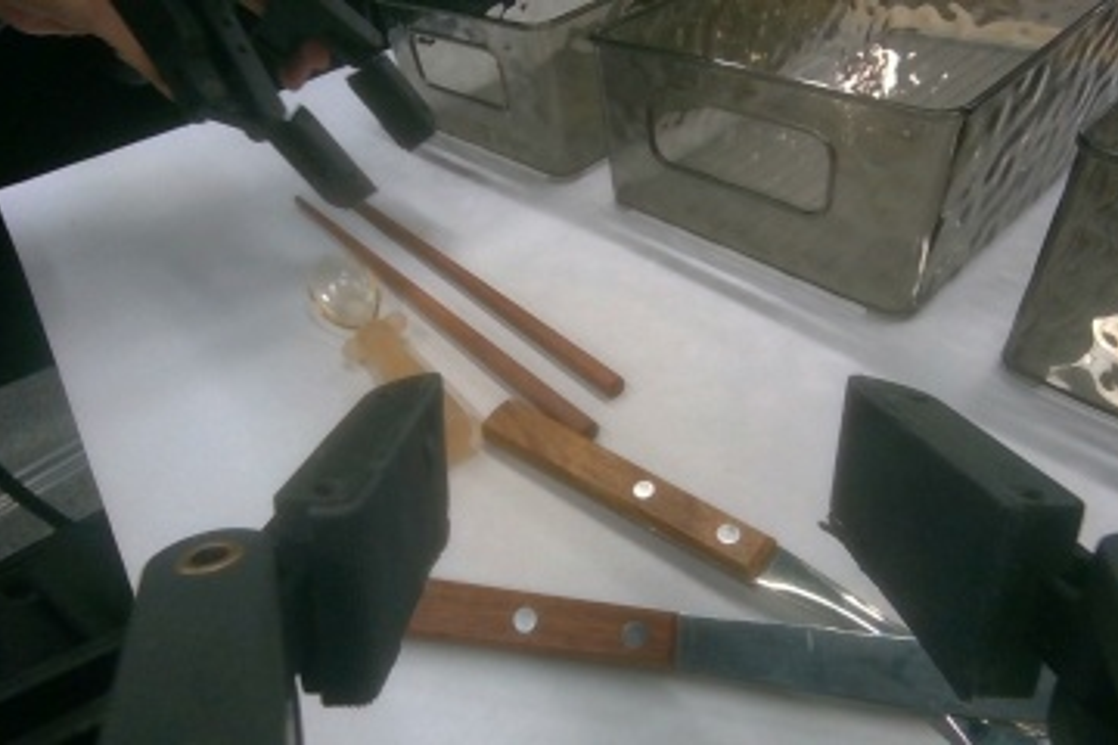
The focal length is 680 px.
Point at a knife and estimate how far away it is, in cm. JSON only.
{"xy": [812, 659], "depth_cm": 15.1}
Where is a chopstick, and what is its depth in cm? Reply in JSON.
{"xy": [569, 355], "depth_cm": 24.6}
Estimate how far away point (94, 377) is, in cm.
28.0
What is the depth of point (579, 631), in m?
0.161
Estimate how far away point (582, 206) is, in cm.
32.7
